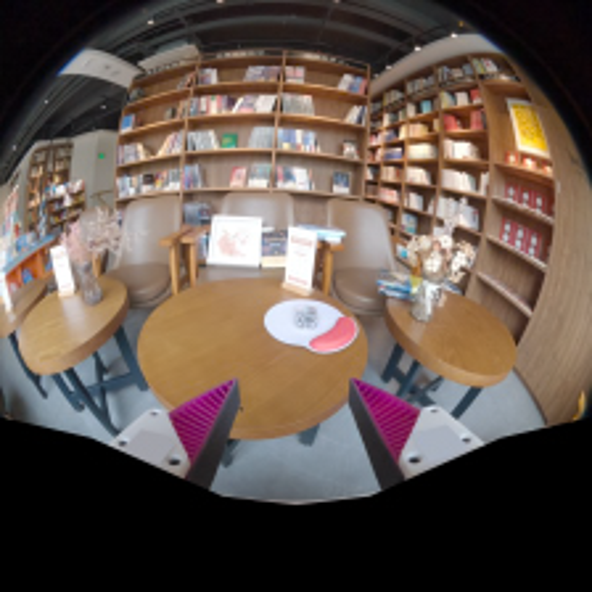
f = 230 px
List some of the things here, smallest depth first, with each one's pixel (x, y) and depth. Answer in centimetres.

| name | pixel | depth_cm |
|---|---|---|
| round wooden side table | [210, 334] | 55.2 |
| round wooden side table | [463, 342] | 59.7 |
| glass flower vase | [424, 305] | 67.1 |
| white table sign | [299, 260] | 76.7 |
| brown leather chair | [151, 228] | 120.0 |
| framed picture | [236, 241] | 125.7 |
| book | [273, 244] | 127.9 |
| brown leather chair | [273, 210] | 132.5 |
| brown leather chair | [366, 252] | 143.6 |
| book | [231, 138] | 186.5 |
| book | [260, 173] | 193.9 |
| book | [239, 173] | 209.8 |
| book | [342, 181] | 215.8 |

